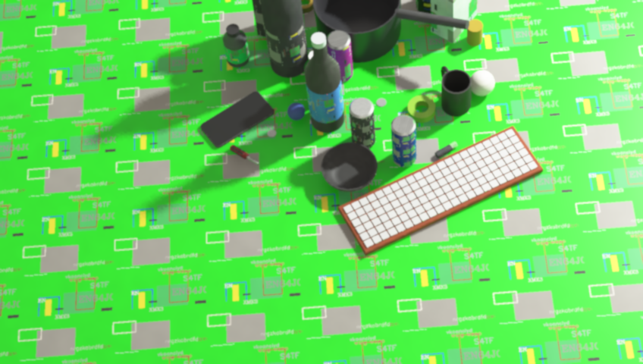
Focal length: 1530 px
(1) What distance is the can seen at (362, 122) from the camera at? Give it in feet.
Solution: 10.8 feet
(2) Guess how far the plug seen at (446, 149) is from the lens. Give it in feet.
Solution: 11.0 feet
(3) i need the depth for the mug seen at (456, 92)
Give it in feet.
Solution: 11.3 feet
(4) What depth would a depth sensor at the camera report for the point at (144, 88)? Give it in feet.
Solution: 11.5 feet
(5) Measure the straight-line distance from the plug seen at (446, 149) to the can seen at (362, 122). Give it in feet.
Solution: 0.7 feet
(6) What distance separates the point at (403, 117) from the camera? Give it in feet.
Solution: 10.7 feet
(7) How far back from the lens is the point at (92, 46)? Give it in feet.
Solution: 11.8 feet
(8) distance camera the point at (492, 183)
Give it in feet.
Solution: 10.8 feet
